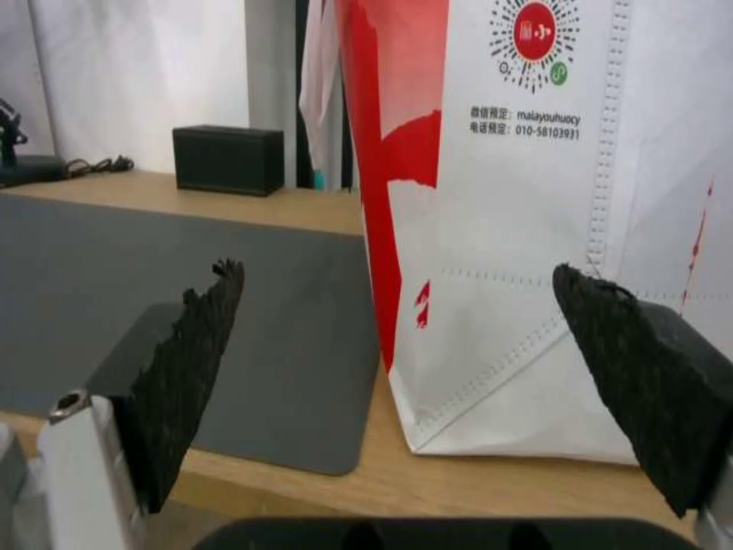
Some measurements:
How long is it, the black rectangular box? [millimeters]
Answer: 224 mm.
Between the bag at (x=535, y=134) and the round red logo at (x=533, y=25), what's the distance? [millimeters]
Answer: 41 mm.
